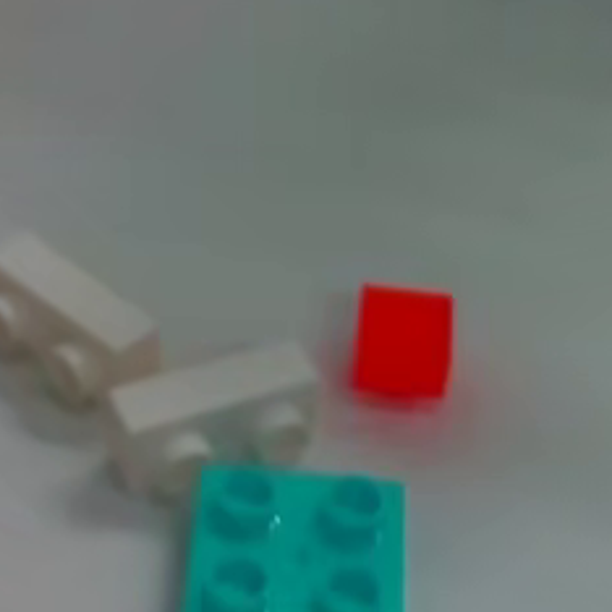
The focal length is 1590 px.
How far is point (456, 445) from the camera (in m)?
0.256
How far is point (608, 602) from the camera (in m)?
0.237
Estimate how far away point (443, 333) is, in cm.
25.8
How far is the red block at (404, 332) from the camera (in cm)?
27.5
